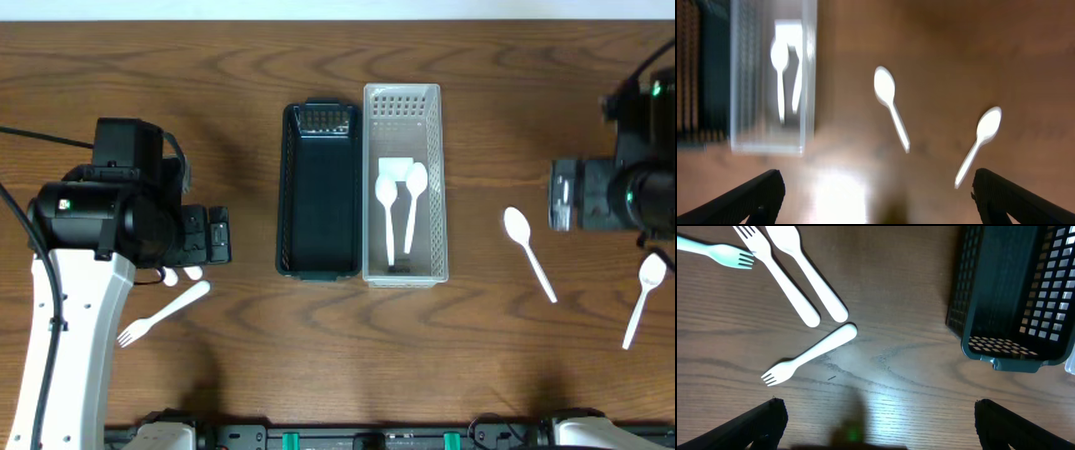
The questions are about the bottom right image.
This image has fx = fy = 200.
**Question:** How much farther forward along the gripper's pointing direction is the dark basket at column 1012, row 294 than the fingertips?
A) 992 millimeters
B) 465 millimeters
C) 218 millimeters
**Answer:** C) 218 millimeters

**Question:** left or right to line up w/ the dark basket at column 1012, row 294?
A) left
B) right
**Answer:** B) right

